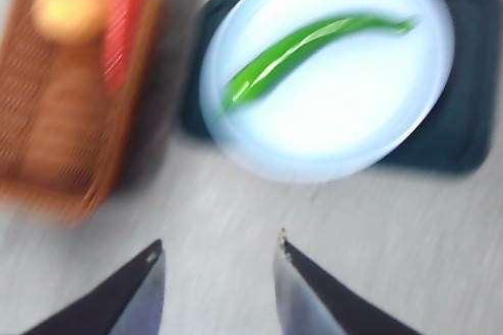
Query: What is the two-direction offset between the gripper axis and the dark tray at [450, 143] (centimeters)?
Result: Right by 17.3 centimeters; down by 3.9 centimeters
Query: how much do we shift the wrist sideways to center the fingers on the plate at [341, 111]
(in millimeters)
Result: Right by 102 millimeters
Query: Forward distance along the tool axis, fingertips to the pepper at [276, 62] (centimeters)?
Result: About 27.6 centimeters
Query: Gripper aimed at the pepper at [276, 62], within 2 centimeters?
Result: No
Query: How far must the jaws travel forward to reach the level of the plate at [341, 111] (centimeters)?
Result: About 25.6 centimeters
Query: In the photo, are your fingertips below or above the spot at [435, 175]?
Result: Below
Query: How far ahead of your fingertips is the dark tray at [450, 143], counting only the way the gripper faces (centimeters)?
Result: About 21.0 centimeters
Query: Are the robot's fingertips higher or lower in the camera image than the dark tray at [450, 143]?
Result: Lower
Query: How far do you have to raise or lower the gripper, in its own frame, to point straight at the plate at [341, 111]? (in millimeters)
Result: Down by 25 millimeters
